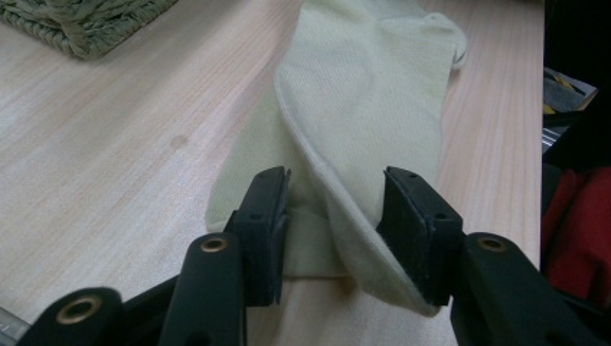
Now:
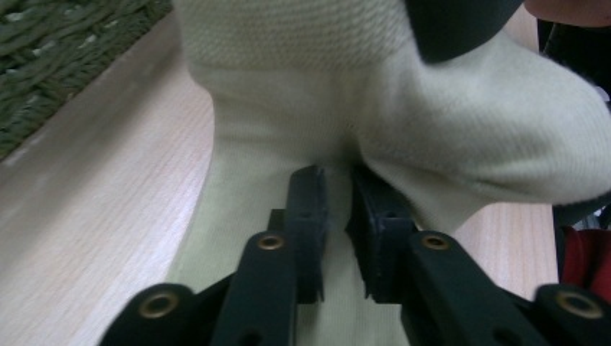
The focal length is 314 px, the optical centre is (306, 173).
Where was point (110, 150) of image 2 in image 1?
[213, 29]
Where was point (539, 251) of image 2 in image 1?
[528, 134]
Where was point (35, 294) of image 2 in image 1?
[174, 100]
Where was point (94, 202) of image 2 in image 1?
[205, 57]
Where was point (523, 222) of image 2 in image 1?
[517, 115]
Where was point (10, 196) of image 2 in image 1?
[153, 46]
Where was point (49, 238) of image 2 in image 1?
[179, 72]
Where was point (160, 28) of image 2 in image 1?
out of view
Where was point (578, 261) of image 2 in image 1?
[570, 187]
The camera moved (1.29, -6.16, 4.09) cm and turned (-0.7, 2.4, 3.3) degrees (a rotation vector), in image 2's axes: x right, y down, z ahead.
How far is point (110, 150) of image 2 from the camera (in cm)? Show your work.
Same point in image 1: (213, 29)
Lens distortion: small
Corrected for the turn = (213, 29) rotated by (0.7, -2.4, -3.3) degrees = (189, 28)
Disparity in y = 28 - 150 = -122 px
Pixels from centre = 28 - 173 = -145 px
Depth = (focal length * move down - pixels from centre * move ahead) / disparity = (314 * (-6.16) - (-145) * 4.09) / (-122) = (-1934.24 - (-593.05)) / (-122) = -1341.19 / (-122) = 11.0 cm
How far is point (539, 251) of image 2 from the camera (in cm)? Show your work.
Same point in image 1: (528, 134)
Lens distortion: small
Corrected for the turn = (528, 134) rotated by (0.7, -2.4, -3.3) degrees = (507, 119)
Disparity in y = 119 - 251 = -132 px
Pixels from centre = 119 - 173 = -54 px
Depth = (focal length * move down - pixels from centre * move ahead) / disparity = (314 * (-6.16) - (-54) * 4.09) / (-132) = (-1934.24 - (-220.86)) / (-132) = -1713.38 / (-132) = 13.0 cm
